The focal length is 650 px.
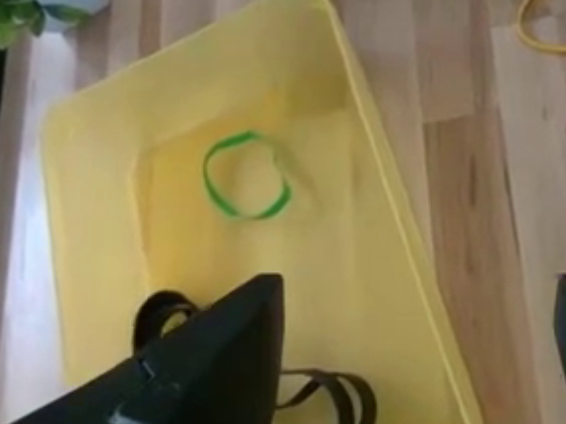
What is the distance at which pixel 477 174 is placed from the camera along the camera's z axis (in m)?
0.33

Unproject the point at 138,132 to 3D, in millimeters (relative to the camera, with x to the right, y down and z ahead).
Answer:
(-90, -51, 424)

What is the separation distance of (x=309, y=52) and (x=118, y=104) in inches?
4.63

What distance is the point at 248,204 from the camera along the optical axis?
393mm

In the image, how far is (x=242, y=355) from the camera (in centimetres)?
8.2

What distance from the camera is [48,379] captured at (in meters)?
0.43

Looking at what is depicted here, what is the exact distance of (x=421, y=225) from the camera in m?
0.34

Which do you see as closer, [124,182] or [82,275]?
[82,275]

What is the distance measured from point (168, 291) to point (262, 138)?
106 mm

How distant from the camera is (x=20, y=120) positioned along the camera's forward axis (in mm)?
503

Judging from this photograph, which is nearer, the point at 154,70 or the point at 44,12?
the point at 154,70

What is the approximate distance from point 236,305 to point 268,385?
0.01m

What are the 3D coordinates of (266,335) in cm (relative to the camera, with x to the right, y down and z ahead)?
(-0.2, 1.7, 9.2)

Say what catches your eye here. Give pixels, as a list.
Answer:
- black rubber band [297,417]

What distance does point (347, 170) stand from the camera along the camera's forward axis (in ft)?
1.21

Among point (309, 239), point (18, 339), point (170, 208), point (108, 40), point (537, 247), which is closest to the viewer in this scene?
point (537, 247)

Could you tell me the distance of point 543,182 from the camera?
31.6 cm

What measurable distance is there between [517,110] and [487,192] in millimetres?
48
